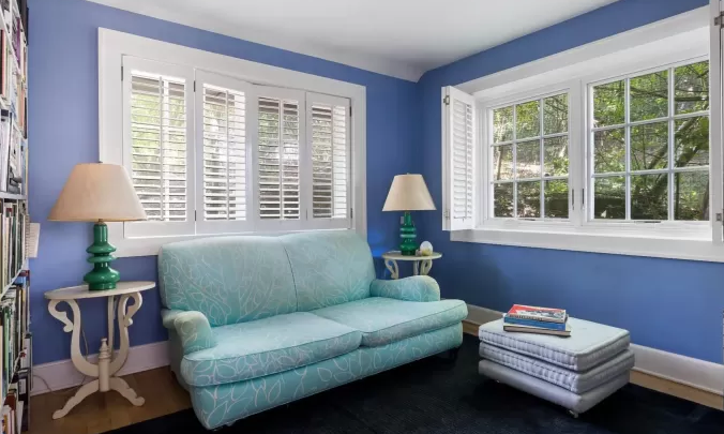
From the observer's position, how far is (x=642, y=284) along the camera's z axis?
2.82 m

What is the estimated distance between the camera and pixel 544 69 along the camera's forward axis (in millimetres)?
3251

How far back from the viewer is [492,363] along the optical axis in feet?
8.61

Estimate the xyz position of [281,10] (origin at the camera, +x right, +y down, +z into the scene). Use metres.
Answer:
(-0.54, -1.39, 2.95)

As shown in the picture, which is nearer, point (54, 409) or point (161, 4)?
point (54, 409)

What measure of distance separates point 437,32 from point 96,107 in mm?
2410

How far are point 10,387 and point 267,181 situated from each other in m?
1.98

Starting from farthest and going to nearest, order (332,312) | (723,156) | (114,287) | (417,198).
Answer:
(417,198) → (332,312) → (114,287) → (723,156)

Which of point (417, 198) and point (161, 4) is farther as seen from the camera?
point (417, 198)

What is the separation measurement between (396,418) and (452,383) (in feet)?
1.86

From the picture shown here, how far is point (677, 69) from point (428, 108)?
201cm

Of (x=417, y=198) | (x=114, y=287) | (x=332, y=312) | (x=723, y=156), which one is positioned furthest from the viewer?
(x=417, y=198)

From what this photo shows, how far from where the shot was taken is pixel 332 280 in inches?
127

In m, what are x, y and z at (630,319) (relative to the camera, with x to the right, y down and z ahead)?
(1.76, 0.68, 2.89)

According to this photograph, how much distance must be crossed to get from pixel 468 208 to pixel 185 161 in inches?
89.6

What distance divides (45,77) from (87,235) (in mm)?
947

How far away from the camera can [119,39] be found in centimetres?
277

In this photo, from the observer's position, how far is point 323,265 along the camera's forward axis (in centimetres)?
323

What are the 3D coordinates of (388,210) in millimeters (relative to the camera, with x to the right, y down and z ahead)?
(222, -54, 3710)

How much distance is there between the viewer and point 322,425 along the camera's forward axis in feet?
7.18

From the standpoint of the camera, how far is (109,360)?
252 centimetres

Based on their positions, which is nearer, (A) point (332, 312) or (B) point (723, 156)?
(B) point (723, 156)

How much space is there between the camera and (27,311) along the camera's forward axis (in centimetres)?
232
